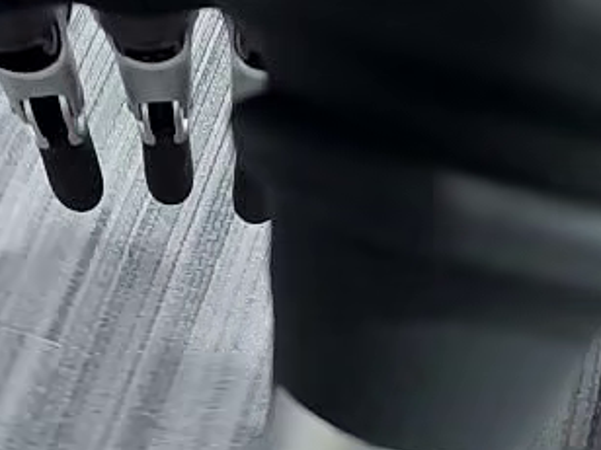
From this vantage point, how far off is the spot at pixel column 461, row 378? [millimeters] about 64 mm
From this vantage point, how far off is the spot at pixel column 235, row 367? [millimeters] about 569 mm
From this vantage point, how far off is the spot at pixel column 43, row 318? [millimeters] about 542 mm
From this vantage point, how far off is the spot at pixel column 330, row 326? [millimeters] about 64 mm
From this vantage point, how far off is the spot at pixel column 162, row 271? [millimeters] about 596 mm
